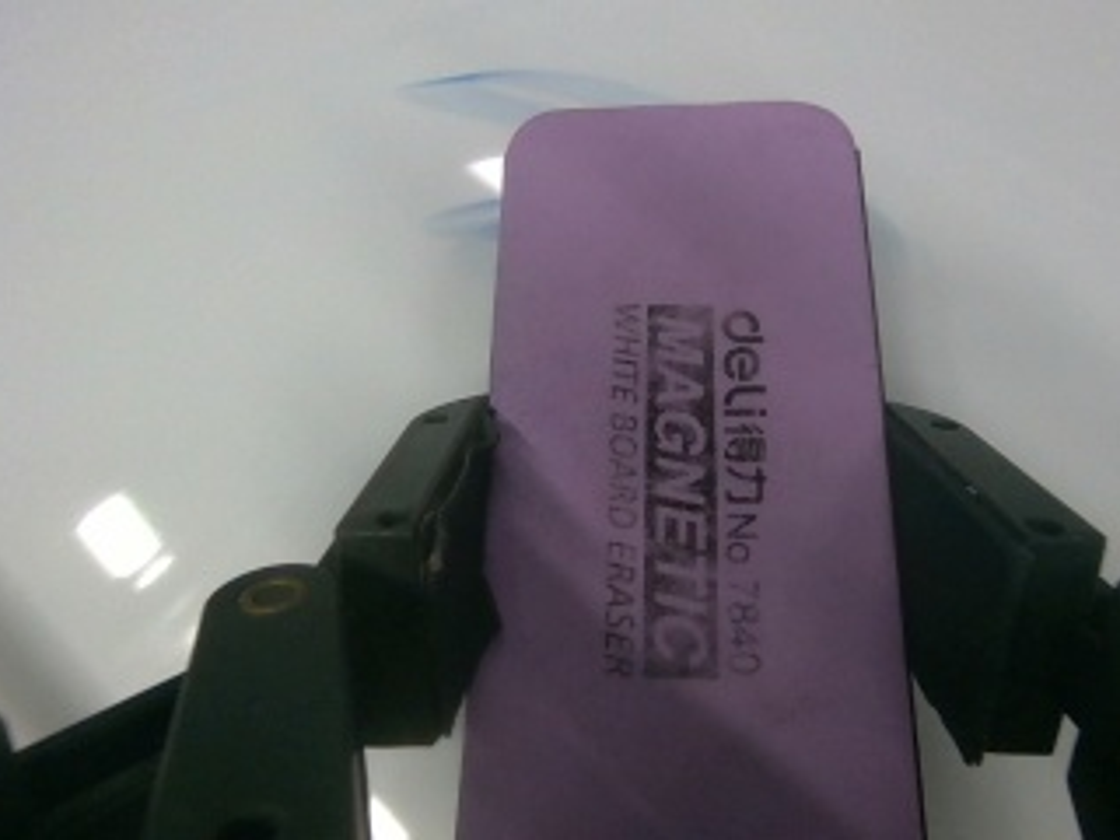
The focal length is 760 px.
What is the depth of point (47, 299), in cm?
13.8
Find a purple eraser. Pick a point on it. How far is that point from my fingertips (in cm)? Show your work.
Where the fingertips would meet: at (664, 463), depth ≈ 11.2 cm
Purple eraser: at (691, 708), depth ≈ 7.8 cm
Ahead = object depth - fingertip depth = 7.8 - 11.2 = -3.4 cm
Right of the fingertips ≈ 0.0 cm
Down from the fingertips ≈ 2.3 cm
Total distance = √(ahead² + right² + down²) = √((-3.4)² + 0.0² + 2.3²) = 4.1 cm
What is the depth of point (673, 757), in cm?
7.7
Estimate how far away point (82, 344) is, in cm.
13.5
